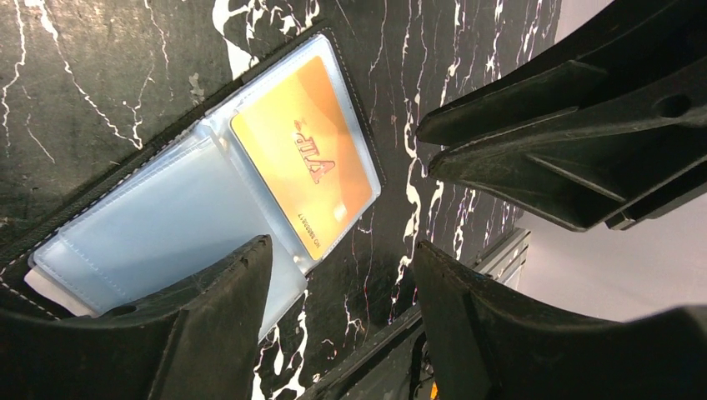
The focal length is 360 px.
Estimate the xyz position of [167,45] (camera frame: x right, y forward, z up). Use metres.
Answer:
(-0.060, 0.119, 0.053)

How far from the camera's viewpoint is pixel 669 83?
12.0 centimetres

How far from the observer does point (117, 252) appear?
113mm

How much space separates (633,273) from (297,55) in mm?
621

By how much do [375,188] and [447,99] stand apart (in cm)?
12.3

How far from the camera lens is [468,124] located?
15.9 cm

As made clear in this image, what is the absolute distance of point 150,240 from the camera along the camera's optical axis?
0.120 metres

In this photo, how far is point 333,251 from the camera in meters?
0.213

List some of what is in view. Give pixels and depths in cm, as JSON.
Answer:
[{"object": "orange-gold credit card", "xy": [304, 167], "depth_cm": 16.7}]

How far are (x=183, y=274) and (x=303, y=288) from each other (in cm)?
6.6

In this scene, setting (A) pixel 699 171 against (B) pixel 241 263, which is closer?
(B) pixel 241 263

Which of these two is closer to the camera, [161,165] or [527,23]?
[161,165]

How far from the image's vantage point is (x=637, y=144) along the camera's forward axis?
0.460 ft

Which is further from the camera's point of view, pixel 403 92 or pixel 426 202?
pixel 426 202

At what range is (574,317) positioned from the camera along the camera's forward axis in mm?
71

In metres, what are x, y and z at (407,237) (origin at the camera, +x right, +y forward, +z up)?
(0.047, 0.284, -0.027)

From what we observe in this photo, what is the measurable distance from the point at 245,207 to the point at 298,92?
0.177 feet

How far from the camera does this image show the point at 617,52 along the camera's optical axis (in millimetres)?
139
